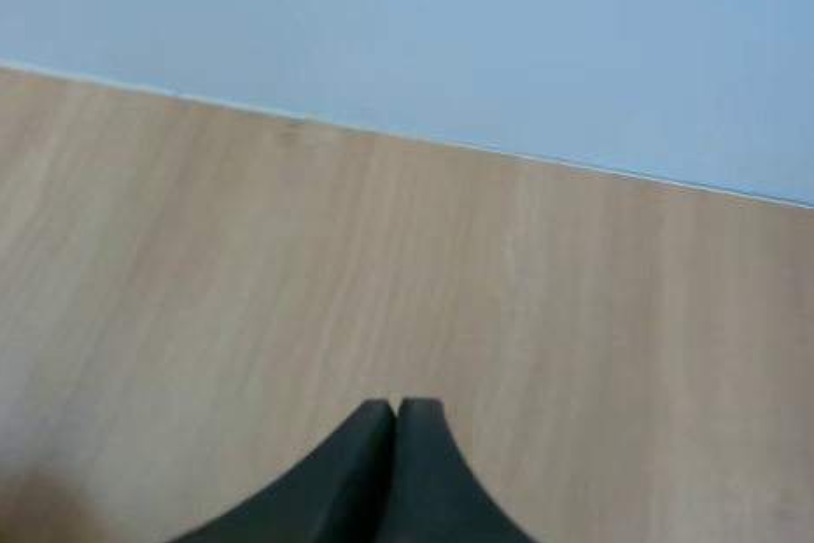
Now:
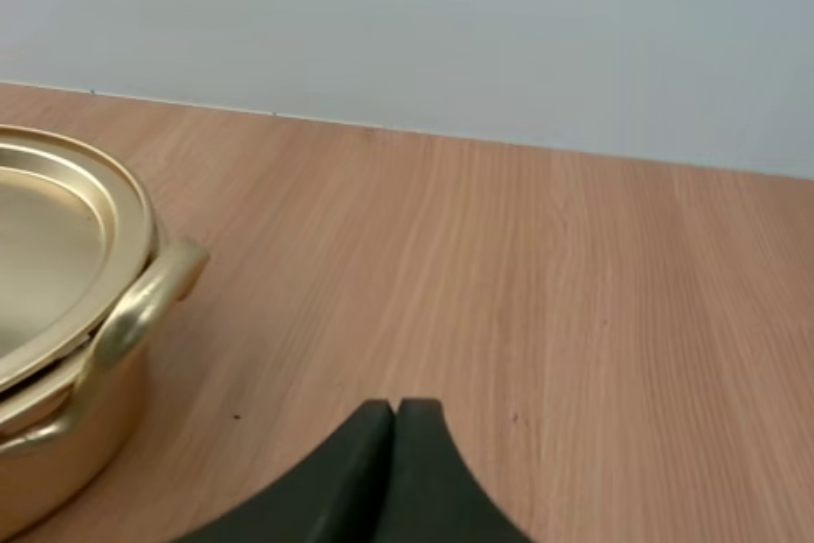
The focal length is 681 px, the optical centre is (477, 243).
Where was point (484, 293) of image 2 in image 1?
hidden
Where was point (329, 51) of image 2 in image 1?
[226, 37]
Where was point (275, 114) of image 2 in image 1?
[178, 92]
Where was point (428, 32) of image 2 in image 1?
[349, 26]
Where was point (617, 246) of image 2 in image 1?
[571, 346]
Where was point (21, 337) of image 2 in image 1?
out of view
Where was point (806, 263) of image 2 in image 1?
[795, 371]
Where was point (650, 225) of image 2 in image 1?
[619, 303]
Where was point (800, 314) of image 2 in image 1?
[765, 467]
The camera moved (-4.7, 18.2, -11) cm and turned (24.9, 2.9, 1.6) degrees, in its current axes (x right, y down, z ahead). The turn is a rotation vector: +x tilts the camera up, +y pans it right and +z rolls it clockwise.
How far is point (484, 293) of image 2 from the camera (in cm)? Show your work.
Same point in image 1: hidden, so can't triangulate
Estimated depth ≈ 34.5 cm
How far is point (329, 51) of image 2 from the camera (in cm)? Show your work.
Same point in image 1: (226, 37)
Lens distortion: small
With the camera's turn undone = (226, 37) rotated by (-24.9, -2.9, -1.6) degrees = (193, 346)
Shift in y = 346 - 51 = 295 px
Pixels from centre = 346 - 243 = 103 px
Depth = (focal length × move down - pixels from centre × move ahead) / shift = (681 × 18.2 - 103 × (-11)) / 295 = (12394.2 - (-1133)) / 295 = 13527.2 / 295 = 45.9 cm
